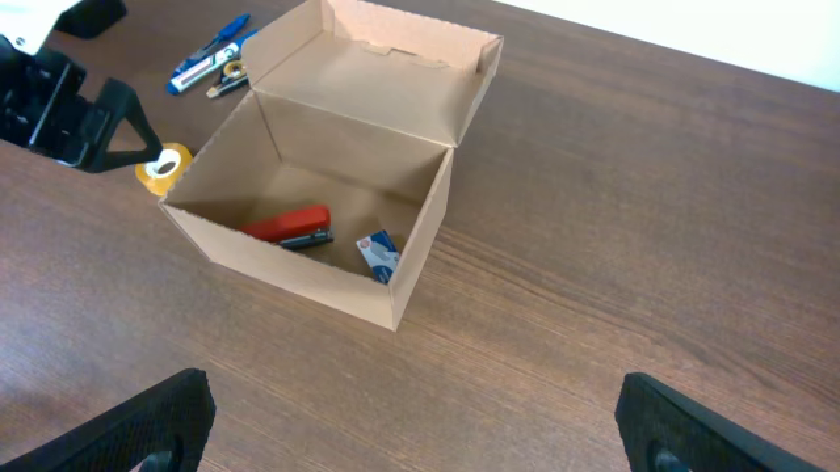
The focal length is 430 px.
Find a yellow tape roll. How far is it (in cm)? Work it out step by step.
Position in the image: (159, 172)
Endpoints: (145, 185), (184, 146)
Apparent size = √((184 − 145)² + (185 − 146)²) = 55 px
True size ≈ 5.6 cm
Distance = focal length × true size / apparent size = 430 × 5.6 / 55 = 43.8 cm
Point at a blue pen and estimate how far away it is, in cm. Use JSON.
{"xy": [229, 32], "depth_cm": 56.0}
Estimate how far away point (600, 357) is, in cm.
36.5
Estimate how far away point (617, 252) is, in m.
0.416
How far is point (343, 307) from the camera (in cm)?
37.7
